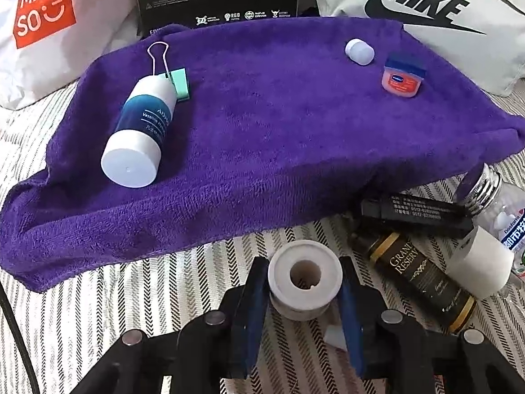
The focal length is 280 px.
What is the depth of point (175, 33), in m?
0.216
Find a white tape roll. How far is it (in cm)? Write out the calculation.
Location: (304, 271)
Endpoints: (268, 280), (341, 280)
Apparent span = 341 − 268 = 73 px
Physical span ≈ 2.7 cm
Depth = focal length × physical span / apparent span = 280 × 2.7 / 73 = 10.4 cm
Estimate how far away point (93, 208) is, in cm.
13.2
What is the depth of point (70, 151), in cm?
13.0
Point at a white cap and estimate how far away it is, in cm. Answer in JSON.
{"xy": [359, 50], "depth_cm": 24.0}
